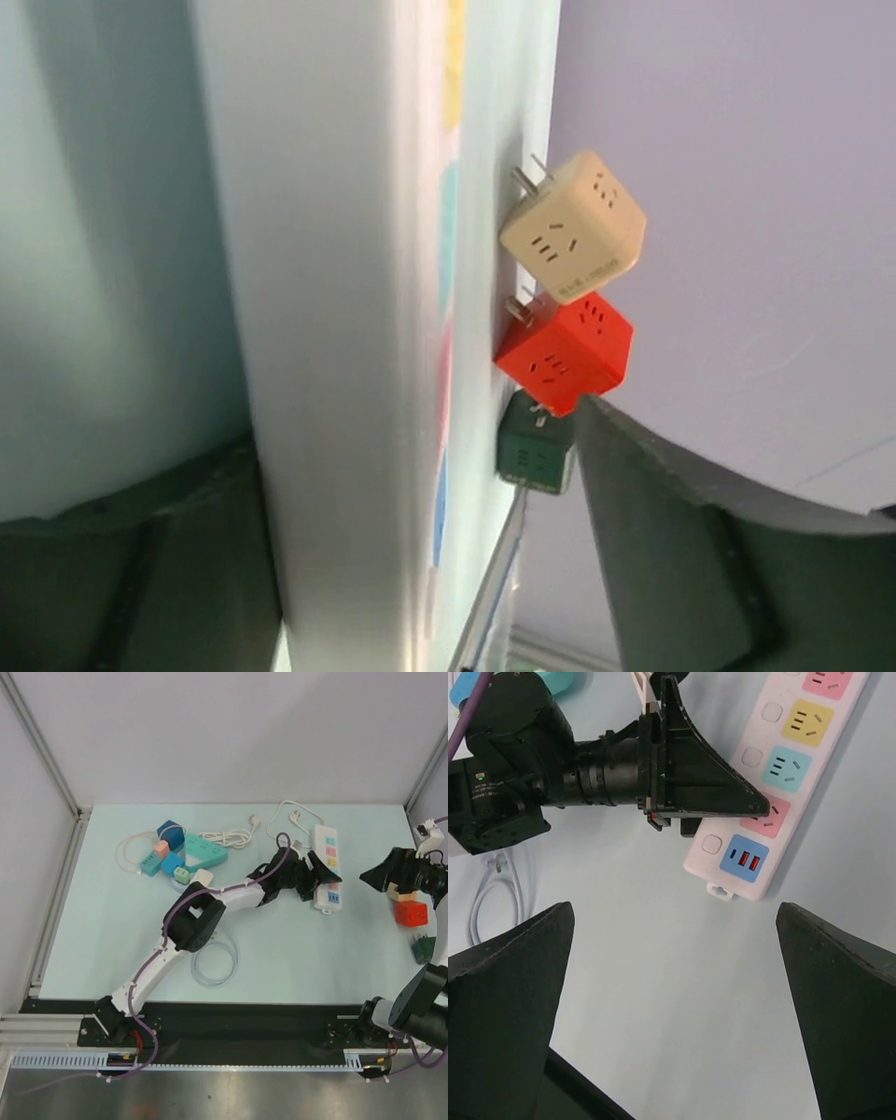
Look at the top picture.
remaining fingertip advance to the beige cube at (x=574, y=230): 15 cm
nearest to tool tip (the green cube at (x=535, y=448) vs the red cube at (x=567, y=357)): the red cube
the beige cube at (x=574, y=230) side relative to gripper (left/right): right
